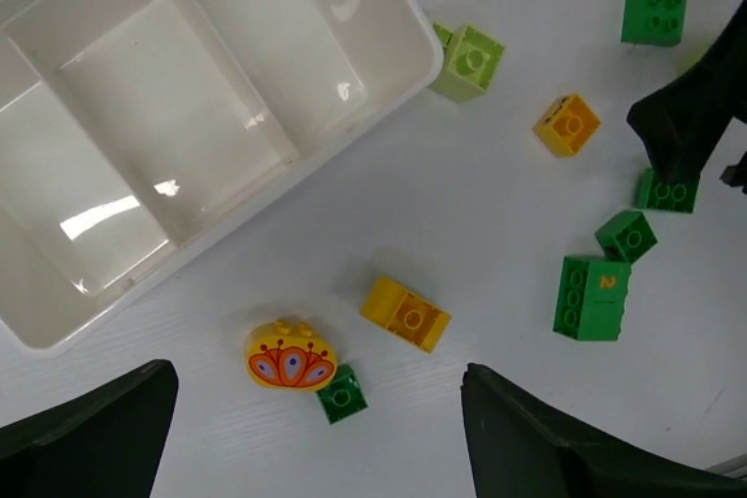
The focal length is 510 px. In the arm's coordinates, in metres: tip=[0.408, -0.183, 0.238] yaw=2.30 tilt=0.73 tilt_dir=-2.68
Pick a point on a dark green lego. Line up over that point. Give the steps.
Dark green lego: pixel (652, 22)
Spot straight below the gripper: (250, 284)
Offset right in the picture ≈ 0.291 m
Offset up in the picture ≈ 0.191 m
Picture right, in the arm's axes = (cos(yaw), sin(yaw)) = (cos(2.30), sin(2.30)) = (-0.666, 0.746)
Picture up, in the arm's axes = (-sin(yaw), cos(yaw)) = (-0.746, -0.666)
Move = offset right * picture right + offset up * picture up = 0.291 * (-0.666, 0.746) + 0.191 * (-0.746, -0.666) = (-0.336, 0.090) m
Target = tip + move = (0.408, -0.183) + (-0.336, 0.090) = (0.072, -0.093) m
Distance to move = sqrt((-0.336)^2 + 0.090^2) = 0.348 m
Lined up to begin with (within 0.02 m)? 0.348 >= 0.02, so no
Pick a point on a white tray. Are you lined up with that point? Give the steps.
White tray: pixel (99, 137)
Spot straight below the gripper: (250, 284)
Offset right in the picture ≈ -0.091 m
Offset up in the picture ≈ 0.095 m
Picture right, in the arm's axes = (cos(yaw), sin(yaw)) = (cos(2.30), sin(2.30)) = (-0.666, 0.746)
Picture up, in the arm's axes = (-sin(yaw), cos(yaw)) = (-0.746, -0.666)
Move = offset right * picture right + offset up * picture up = -0.091 * (-0.666, 0.746) + 0.095 * (-0.746, -0.666) = (-0.010, -0.131) m
Target = tip + move = (0.408, -0.183) + (-0.010, -0.131) = (0.398, -0.314) m
Distance to move = sqrt((-0.010)^2 + (-0.131)^2) = 0.131 m
Lined up (within 0.02 m)? 0.131 >= 0.02, so no
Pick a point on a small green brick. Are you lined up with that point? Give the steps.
Small green brick: pixel (626, 237)
Spot straight below the gripper: (250, 284)
Offset right in the picture ≈ 0.294 m
Offset up in the picture ≈ 0.036 m
Picture right, in the arm's axes = (cos(yaw), sin(yaw)) = (cos(2.30), sin(2.30)) = (-0.666, 0.746)
Picture up, in the arm's axes = (-sin(yaw), cos(yaw)) = (-0.746, -0.666)
Move = offset right * picture right + offset up * picture up = 0.294 * (-0.666, 0.746) + 0.036 * (-0.746, -0.666) = (-0.223, 0.195) m
Target = tip + move = (0.408, -0.183) + (-0.223, 0.195) = (0.185, 0.012) m
Distance to move = sqrt((-0.223)^2 + 0.195^2) = 0.296 m
Lined up (within 0.02 m)? 0.296 >= 0.02, so no
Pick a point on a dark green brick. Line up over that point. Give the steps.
Dark green brick: pixel (656, 195)
Spot straight below the gripper: (250, 284)
Offset right in the picture ≈ 0.316 m
Offset up in the picture ≈ 0.068 m
Picture right, in the arm's axes = (cos(yaw), sin(yaw)) = (cos(2.30), sin(2.30)) = (-0.666, 0.746)
Picture up, in the arm's axes = (-sin(yaw), cos(yaw)) = (-0.746, -0.666)
Move = offset right * picture right + offset up * picture up = 0.316 * (-0.666, 0.746) + 0.068 * (-0.746, -0.666) = (-0.261, 0.190) m
Target = tip + move = (0.408, -0.183) + (-0.261, 0.190) = (0.147, 0.007) m
Distance to move = sqrt((-0.261)^2 + 0.190^2) = 0.323 m
Lined up to begin with (within 0.02 m)? 0.323 >= 0.02, so no
